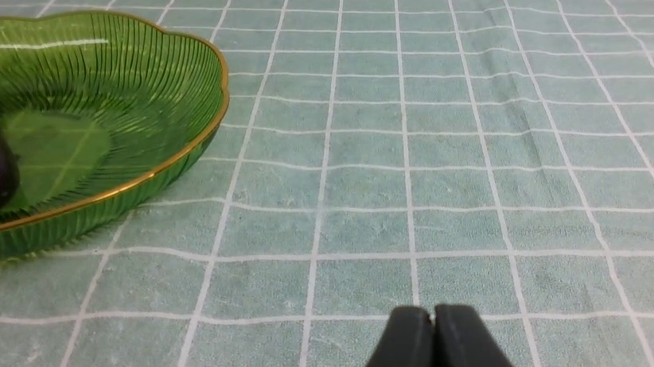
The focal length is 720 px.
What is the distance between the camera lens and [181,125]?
0.45 meters

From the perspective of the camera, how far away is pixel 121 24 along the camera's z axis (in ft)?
1.63

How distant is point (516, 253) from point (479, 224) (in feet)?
0.09

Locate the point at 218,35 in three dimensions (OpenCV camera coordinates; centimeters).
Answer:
(-8.4, -11.6, 57.6)

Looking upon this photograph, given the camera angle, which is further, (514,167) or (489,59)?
(489,59)

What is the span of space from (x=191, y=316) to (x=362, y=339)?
75 mm

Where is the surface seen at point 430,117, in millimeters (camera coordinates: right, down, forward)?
(66, -43, 461)

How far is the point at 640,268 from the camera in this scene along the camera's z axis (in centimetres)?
33.4

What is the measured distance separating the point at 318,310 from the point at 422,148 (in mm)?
146

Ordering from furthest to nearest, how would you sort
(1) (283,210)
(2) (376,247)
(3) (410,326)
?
(1) (283,210), (2) (376,247), (3) (410,326)

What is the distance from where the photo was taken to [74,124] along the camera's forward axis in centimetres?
46.3

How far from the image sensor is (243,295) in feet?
1.09

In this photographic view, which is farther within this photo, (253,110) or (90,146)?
(253,110)

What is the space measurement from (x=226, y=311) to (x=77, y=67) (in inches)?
9.62

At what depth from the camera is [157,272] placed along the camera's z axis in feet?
1.13

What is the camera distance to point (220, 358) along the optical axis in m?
0.30

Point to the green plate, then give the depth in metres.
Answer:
[148,105], 0.476 metres

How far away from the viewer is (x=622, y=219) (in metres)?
0.36
